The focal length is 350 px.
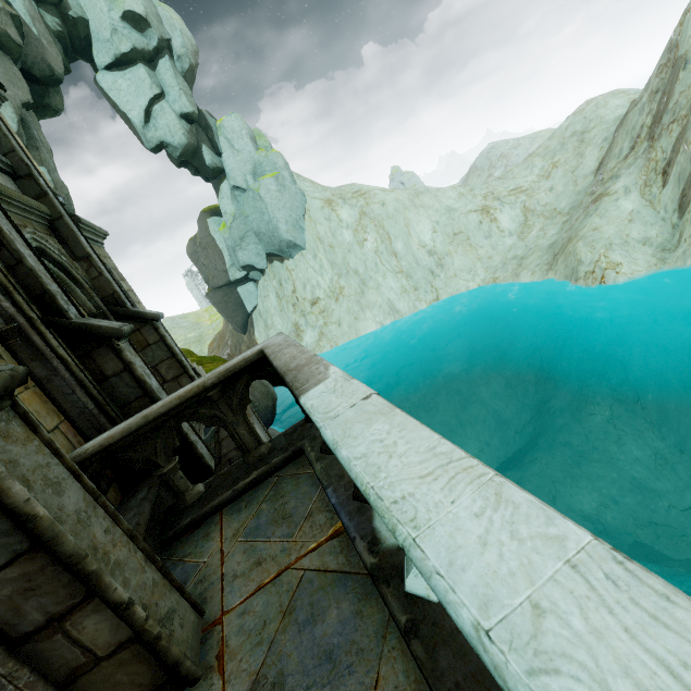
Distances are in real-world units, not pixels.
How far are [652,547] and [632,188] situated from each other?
15.7m

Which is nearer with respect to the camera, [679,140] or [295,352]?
[295,352]

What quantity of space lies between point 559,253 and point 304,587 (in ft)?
72.7

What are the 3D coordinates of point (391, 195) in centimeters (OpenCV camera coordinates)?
(365, -1203, 2784)

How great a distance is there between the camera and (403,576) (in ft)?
7.60

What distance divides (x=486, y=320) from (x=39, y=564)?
81.9 ft

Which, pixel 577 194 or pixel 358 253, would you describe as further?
pixel 358 253

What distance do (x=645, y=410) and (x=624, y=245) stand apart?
766 centimetres

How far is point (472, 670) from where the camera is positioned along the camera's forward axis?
1.73 meters

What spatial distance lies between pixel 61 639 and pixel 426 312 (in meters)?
25.3

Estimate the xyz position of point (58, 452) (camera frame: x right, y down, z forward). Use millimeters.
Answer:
(-2000, 741, 2422)

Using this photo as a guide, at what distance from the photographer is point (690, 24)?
1519 centimetres

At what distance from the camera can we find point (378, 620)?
2.27 metres

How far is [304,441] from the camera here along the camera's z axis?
14.9 ft

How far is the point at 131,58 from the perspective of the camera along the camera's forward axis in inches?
848

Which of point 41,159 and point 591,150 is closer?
point 41,159

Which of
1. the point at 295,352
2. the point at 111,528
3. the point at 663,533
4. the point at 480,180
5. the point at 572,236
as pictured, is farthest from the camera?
the point at 480,180

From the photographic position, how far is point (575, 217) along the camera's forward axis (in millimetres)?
19758

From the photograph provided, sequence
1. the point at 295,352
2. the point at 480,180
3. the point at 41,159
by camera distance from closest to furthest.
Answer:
the point at 295,352
the point at 41,159
the point at 480,180

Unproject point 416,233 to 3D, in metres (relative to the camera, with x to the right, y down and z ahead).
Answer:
(5.48, -8.73, 27.04)

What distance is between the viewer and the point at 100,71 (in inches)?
861

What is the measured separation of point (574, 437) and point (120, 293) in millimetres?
18745

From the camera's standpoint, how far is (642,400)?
15.2 m
